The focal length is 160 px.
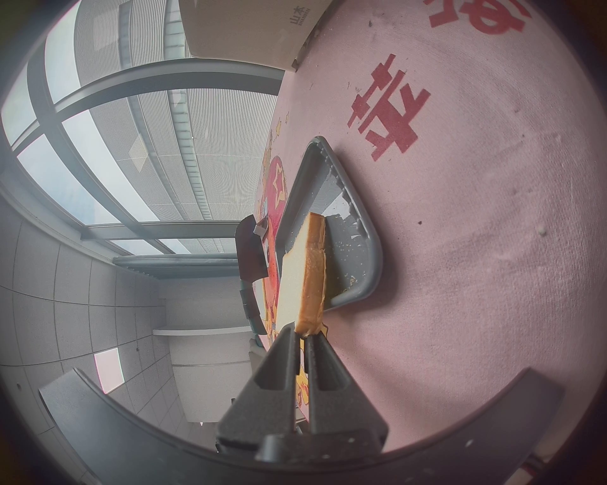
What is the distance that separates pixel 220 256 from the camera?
2152mm

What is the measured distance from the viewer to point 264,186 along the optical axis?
419 mm

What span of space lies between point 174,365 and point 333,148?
4776 millimetres

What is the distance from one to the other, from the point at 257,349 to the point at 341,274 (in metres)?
3.88

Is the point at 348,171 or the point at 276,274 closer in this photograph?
the point at 348,171

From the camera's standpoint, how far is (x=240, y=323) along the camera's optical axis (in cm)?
339.3

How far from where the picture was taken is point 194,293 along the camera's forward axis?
3.21 metres

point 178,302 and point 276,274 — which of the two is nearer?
point 276,274

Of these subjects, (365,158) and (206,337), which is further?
(206,337)

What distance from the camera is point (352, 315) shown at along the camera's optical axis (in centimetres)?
8.8

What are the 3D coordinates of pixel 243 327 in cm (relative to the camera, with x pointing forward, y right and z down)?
(311.5, -126.2, 179.5)

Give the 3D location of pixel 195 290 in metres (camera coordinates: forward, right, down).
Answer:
(3.239, -2.453, 1.085)

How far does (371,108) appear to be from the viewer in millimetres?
66

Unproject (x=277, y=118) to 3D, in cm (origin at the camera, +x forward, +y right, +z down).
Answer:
(28.9, -5.5, -25.7)

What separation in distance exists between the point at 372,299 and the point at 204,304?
4.12 meters

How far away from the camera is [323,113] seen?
0.374ft

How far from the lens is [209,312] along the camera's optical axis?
3.22m

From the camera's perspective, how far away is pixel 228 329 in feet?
9.79

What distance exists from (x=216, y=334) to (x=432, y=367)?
4221 millimetres

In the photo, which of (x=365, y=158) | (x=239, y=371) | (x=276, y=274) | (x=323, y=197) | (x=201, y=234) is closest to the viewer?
(x=365, y=158)

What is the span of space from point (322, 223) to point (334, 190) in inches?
0.89

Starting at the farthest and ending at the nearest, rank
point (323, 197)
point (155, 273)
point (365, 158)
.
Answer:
point (155, 273)
point (323, 197)
point (365, 158)

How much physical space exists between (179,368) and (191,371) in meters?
0.30
